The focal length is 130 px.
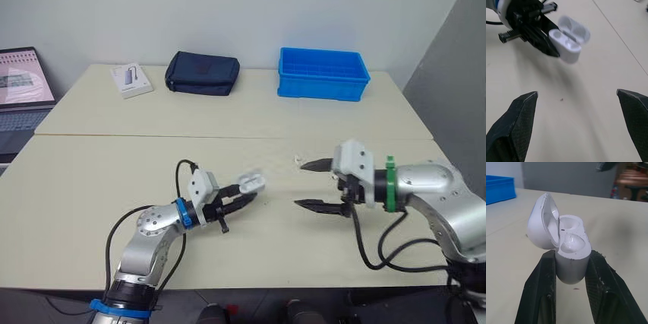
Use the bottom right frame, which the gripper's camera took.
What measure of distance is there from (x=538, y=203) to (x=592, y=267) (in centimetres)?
5.3

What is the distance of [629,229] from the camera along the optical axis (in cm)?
30.5

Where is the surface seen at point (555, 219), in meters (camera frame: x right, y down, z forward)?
(-0.008, -0.016, 0.094)

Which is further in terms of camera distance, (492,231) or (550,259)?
(492,231)

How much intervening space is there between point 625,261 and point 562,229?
15.7 cm

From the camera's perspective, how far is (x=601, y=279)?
2.52 inches

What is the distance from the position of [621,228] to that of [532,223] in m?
0.270

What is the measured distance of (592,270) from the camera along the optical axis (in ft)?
0.233

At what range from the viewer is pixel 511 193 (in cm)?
53.2

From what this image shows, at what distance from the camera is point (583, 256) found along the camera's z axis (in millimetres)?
73

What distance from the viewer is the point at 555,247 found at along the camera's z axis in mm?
77

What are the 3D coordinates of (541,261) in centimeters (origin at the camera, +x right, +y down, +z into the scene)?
(-1.4, 1.0, 7.1)

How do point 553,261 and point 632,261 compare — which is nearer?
point 553,261

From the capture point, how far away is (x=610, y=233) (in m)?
0.284

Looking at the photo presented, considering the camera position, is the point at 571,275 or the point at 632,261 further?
the point at 632,261

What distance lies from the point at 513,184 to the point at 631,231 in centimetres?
47.8

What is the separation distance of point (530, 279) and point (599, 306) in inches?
1.41

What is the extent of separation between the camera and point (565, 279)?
0.083 m

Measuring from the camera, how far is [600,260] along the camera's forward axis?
7.5cm

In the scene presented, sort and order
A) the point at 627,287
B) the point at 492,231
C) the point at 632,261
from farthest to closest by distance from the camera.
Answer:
the point at 492,231 > the point at 632,261 > the point at 627,287

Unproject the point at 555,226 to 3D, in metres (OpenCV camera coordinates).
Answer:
(-0.008, -0.011, 0.089)

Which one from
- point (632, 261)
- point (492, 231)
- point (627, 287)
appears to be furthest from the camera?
point (492, 231)

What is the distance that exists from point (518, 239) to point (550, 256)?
21.0 centimetres
